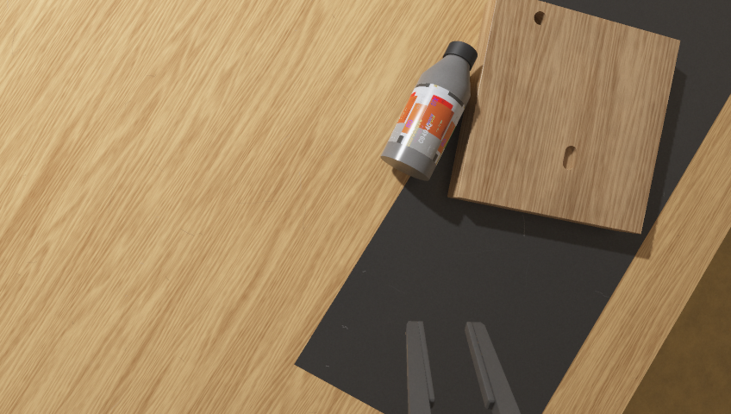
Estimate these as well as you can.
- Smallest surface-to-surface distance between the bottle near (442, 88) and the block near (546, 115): 0.7 centimetres
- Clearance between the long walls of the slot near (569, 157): 1.3 centimetres
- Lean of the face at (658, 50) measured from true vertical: 90 deg
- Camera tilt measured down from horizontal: 83 deg
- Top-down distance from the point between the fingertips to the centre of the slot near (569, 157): 21.7 centimetres
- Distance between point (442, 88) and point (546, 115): 11.8 centimetres
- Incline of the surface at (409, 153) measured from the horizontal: 13 deg
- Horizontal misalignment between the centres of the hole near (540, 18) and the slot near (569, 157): 14.0 centimetres
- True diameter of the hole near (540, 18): 1.3 centimetres
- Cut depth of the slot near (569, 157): 0.7 centimetres
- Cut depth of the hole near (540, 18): 1.2 centimetres
